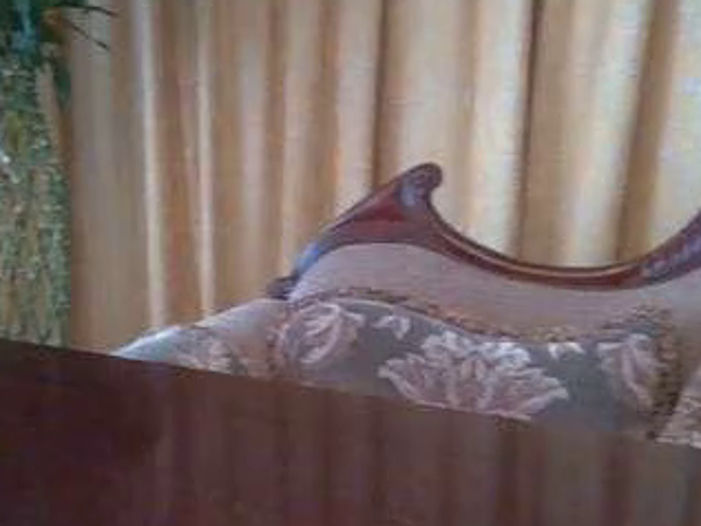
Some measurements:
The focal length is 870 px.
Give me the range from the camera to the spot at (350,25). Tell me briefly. 2.37 metres or so.
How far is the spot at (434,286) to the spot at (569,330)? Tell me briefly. Roughly 0.29 metres.
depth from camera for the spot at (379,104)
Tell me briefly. Roughly 2.38 metres from the viewpoint.
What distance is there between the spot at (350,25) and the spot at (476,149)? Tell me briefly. approx 0.47 metres
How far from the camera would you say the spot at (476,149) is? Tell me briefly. The depth is 2.29 metres.
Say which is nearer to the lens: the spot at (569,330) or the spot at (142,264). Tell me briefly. The spot at (569,330).
